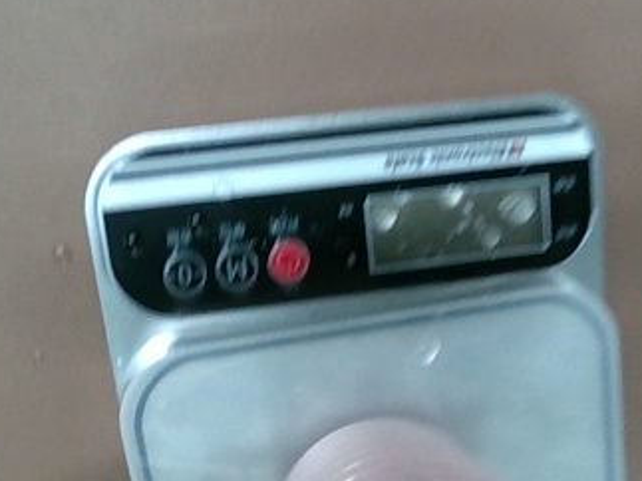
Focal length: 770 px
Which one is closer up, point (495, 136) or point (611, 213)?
point (495, 136)
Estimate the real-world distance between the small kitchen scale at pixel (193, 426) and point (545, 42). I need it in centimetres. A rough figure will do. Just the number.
16
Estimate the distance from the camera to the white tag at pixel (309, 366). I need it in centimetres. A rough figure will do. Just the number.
Not in frame
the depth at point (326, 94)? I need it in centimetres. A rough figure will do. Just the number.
23
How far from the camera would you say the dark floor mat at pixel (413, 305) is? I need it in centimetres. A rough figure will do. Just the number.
Not in the image
